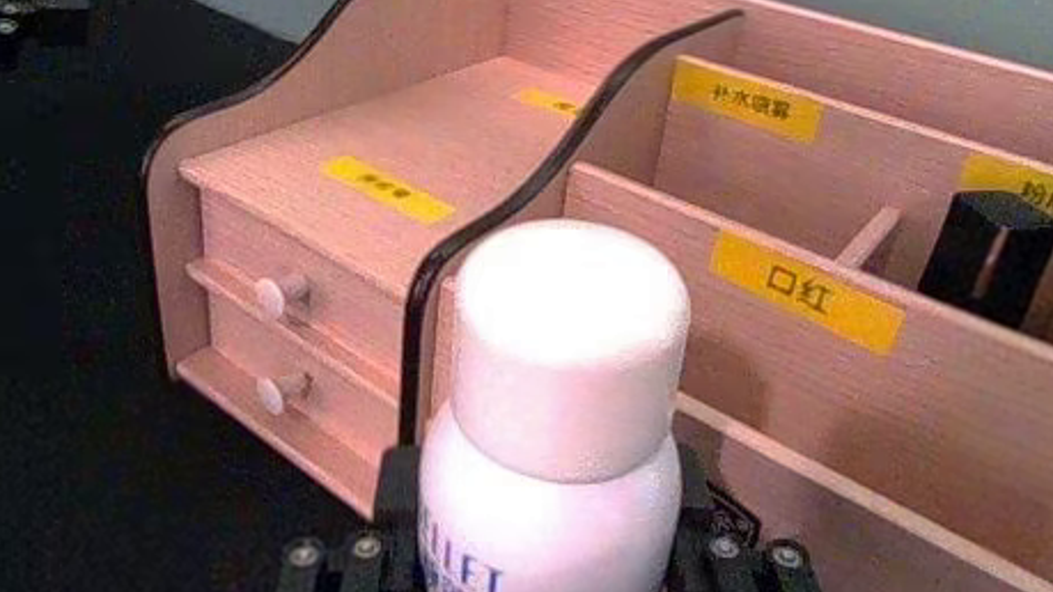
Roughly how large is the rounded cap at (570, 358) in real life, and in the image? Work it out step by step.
Actual span: about 3.7 cm
Edge pixels: (564, 481), (577, 222)
Span in pixels = sqrt((577 - 564)^2 + (481 - 222)^2) = 259 px
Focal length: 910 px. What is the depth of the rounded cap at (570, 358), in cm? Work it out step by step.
Depth = focal length * actual span / span in pixels = 910 * 3.7 / 259 = 13.0 cm
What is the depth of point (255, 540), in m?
0.26
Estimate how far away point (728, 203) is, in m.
0.30
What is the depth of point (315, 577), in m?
0.13
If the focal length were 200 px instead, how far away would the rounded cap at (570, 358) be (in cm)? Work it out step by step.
Depth = focal length * actual span / span in pixels = 200 * 3.7 / 259 = 2.9 cm
